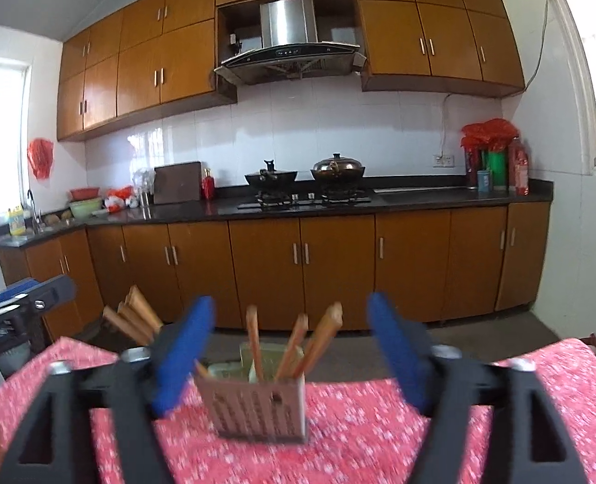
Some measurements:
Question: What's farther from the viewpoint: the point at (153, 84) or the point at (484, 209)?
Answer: point at (153, 84)

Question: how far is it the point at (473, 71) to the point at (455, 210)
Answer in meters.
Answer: 0.9

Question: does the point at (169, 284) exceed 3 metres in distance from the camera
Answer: Nope

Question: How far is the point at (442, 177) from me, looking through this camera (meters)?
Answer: 1.8

